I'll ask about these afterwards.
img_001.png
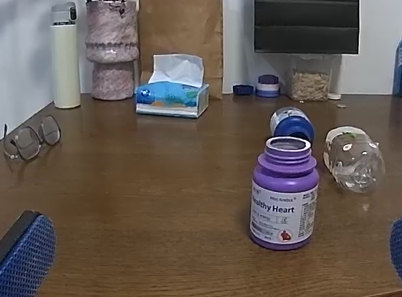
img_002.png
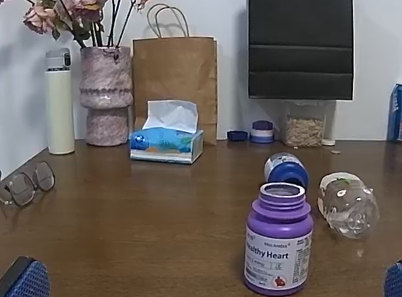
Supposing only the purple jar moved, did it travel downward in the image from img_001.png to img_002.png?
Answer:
yes
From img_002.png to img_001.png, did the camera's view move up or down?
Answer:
down
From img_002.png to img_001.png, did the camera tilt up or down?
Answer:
down
